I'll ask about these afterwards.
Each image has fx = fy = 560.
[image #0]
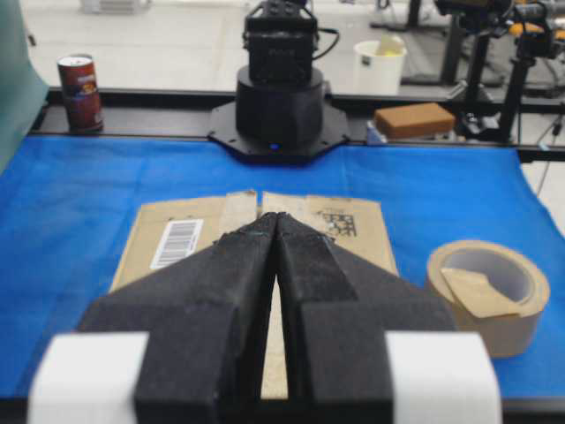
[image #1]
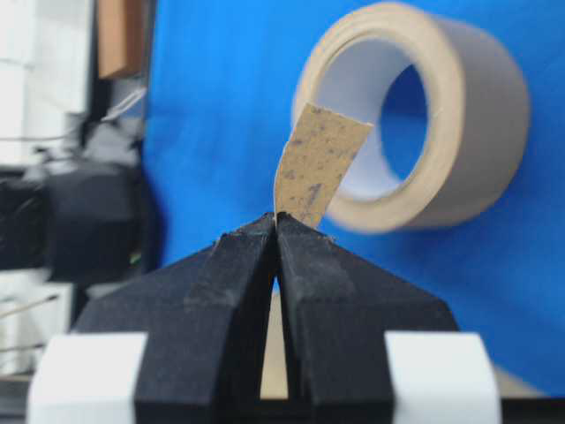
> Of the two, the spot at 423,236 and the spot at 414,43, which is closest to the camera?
the spot at 414,43
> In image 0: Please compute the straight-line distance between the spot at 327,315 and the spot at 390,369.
1.1 centimetres
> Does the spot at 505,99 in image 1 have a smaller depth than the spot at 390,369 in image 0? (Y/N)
N
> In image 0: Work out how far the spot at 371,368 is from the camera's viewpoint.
6.3 centimetres
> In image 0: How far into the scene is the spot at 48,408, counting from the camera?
6.1 centimetres
